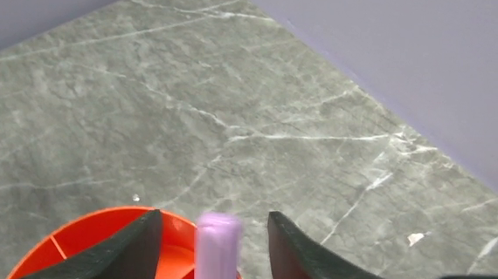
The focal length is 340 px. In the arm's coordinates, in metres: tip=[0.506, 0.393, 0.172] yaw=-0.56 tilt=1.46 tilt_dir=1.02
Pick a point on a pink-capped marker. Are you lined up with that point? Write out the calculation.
Pink-capped marker: pixel (215, 250)
Where the gripper would land if lowered straight down: (218, 243)
Error right in the image ≈ -0.001 m
Error up in the image ≈ -0.003 m
Image right, in the arm's axes = (cos(yaw), sin(yaw)) = (cos(-0.56), sin(-0.56)) = (0.847, -0.531)
Image up, in the arm's axes = (-sin(yaw), cos(yaw)) = (0.531, 0.847)
Move = error right × image right + error up × image up = -0.001 × (0.847, -0.531) + (-0.003) × (0.531, 0.847) = (-0.002, -0.002) m
Goal = tip + move = (0.506, 0.393) + (-0.002, -0.002) = (0.504, 0.391) m
Distance to move = √((-0.002)² + (-0.002)²) = 0.003 m
Lined up (within 0.02 m)? 0.003 < 0.02, so yes
